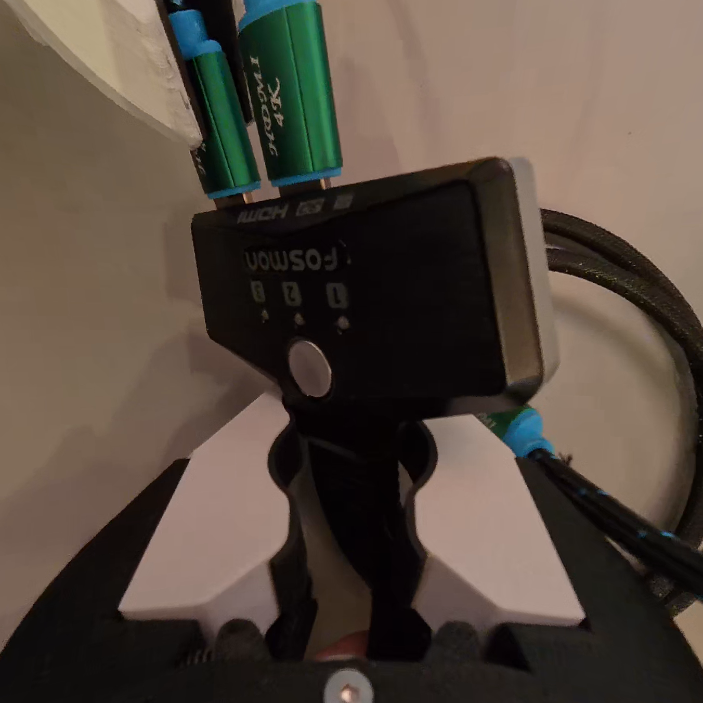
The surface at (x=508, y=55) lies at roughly 186 mm from the camera.
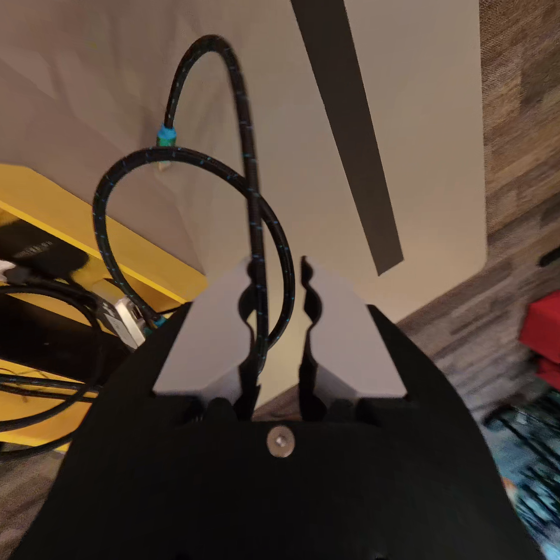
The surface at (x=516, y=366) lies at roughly 2194 mm from the camera.
